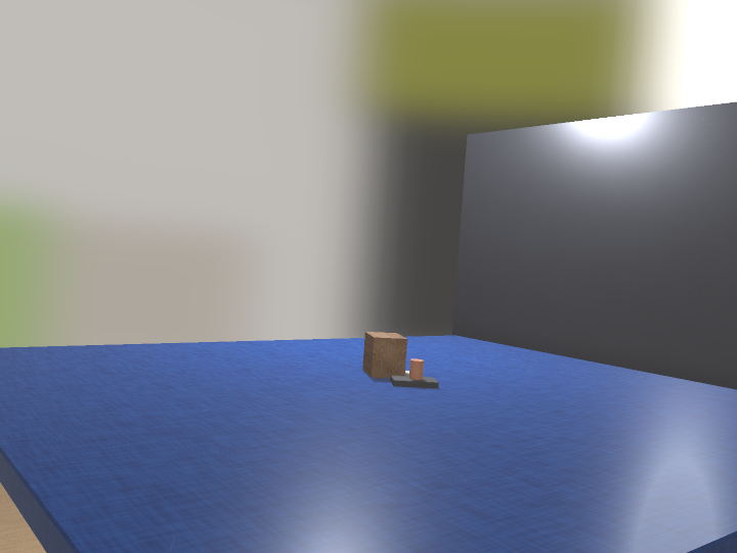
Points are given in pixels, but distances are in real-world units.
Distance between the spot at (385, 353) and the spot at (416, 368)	7.1 cm
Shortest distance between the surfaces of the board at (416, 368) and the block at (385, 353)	2.6 cm
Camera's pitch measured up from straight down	88°
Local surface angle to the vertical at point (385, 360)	0°
